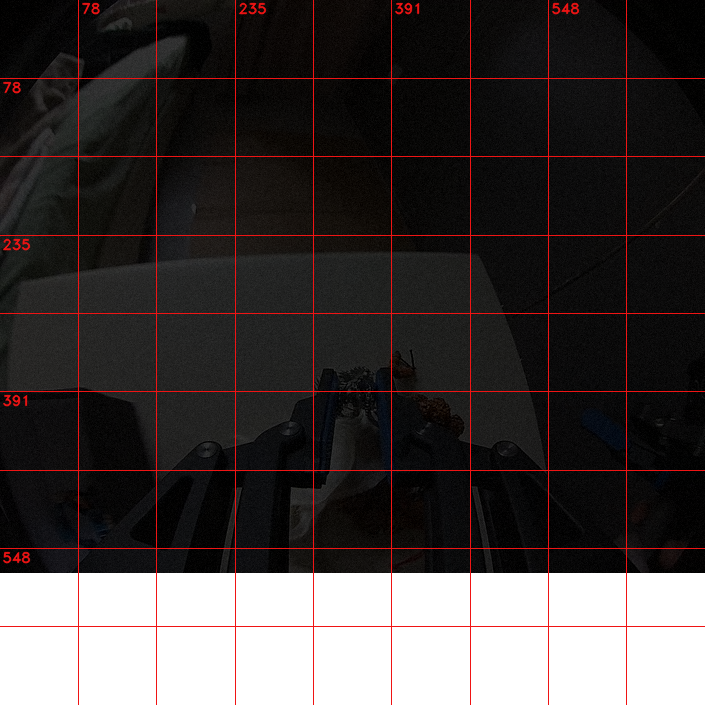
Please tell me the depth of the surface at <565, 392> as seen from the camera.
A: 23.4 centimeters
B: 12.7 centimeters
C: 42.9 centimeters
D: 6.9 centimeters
C: 42.9 centimeters

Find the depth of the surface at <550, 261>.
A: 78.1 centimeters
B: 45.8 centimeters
B: 45.8 centimeters

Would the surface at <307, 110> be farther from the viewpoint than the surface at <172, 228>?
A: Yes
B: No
A: Yes

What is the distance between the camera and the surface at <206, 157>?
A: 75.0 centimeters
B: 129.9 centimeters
A: 75.0 centimeters

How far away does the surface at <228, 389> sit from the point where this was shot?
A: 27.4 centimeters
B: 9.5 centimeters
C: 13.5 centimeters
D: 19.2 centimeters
C: 13.5 centimeters

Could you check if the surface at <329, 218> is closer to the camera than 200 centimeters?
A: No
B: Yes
B: Yes

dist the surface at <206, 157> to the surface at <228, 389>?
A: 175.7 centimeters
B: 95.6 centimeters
B: 95.6 centimeters

